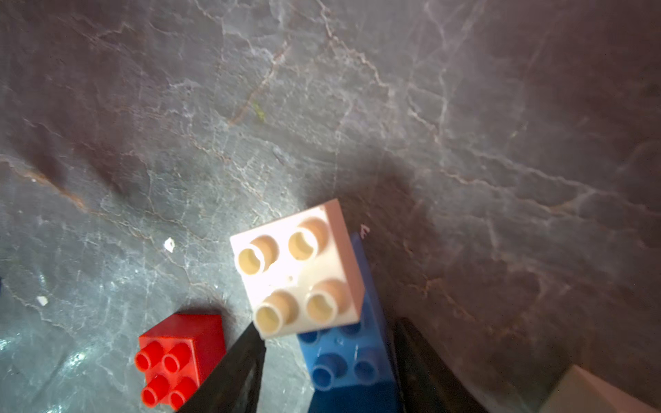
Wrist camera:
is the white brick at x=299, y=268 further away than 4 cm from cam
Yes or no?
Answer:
yes
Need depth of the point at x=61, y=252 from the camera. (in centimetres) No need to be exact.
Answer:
approximately 15 cm
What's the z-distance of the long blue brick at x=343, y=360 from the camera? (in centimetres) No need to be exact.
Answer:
approximately 8 cm
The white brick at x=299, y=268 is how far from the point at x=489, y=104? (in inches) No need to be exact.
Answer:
approximately 3 in
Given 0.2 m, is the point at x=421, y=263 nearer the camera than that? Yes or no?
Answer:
yes
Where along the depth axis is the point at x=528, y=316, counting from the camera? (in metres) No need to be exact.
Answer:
approximately 0.09 m
